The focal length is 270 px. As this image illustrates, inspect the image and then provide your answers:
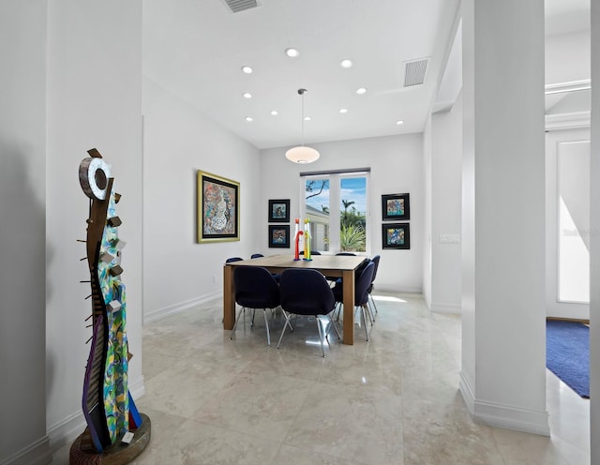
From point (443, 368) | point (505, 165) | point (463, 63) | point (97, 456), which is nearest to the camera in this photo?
point (97, 456)

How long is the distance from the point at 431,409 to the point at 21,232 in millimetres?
2414

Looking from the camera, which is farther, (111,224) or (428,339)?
(428,339)

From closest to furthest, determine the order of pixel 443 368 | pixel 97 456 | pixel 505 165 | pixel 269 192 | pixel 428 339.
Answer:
pixel 97 456
pixel 505 165
pixel 443 368
pixel 428 339
pixel 269 192

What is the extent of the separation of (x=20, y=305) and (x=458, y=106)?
4790mm

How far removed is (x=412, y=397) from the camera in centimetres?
186

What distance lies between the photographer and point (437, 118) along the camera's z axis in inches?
155

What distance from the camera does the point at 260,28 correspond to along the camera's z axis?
2.49 metres

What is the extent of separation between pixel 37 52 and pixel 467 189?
246 cm

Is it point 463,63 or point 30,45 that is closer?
point 30,45

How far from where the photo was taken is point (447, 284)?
3904 mm

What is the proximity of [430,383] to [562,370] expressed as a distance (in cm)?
118

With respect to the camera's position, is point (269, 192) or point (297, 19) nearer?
point (297, 19)

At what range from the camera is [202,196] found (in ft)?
13.8

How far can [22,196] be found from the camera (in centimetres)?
125

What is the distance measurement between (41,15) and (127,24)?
621mm

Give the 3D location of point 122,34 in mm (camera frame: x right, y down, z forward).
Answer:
(-1162, -1296, 1798)

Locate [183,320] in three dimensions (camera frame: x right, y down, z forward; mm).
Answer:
(-1479, 1111, 3484)

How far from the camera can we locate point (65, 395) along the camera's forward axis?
57.6 inches

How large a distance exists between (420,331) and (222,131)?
4279 millimetres

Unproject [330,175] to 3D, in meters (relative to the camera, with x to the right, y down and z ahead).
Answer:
(0.64, -1.19, 5.75)

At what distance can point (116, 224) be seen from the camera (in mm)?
1268

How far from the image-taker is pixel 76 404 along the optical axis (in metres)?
1.52
